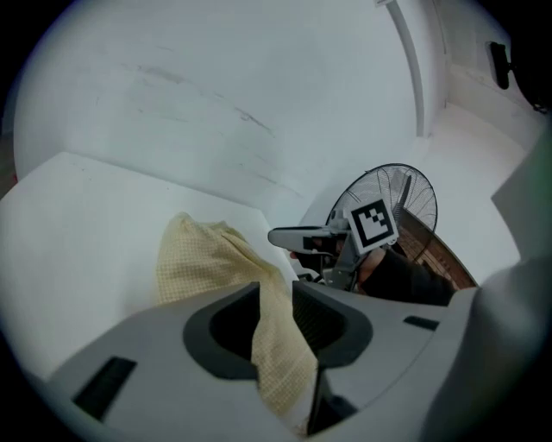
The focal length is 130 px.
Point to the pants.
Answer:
(276, 337)

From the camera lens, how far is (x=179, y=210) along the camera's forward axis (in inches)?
11.89

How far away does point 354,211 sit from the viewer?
0.154m

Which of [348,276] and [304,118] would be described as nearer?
[348,276]

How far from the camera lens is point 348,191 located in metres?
0.584

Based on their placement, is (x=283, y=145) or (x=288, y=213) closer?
(x=283, y=145)

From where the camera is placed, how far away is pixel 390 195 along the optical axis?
574 millimetres

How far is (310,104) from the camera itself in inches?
14.89

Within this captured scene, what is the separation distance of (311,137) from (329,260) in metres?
0.498

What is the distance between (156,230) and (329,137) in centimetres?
69.7

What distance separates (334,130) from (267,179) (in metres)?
0.384

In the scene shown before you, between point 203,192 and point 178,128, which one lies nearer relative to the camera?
point 178,128

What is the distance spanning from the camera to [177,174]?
34.8cm

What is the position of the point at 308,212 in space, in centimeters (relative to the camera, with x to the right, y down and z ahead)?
(19.4, -4.8, 78.7)

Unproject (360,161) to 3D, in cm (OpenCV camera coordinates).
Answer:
(54.4, -38.1, 71.3)

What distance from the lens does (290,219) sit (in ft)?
2.458

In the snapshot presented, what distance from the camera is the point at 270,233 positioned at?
0.730 feet

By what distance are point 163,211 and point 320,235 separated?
359 millimetres
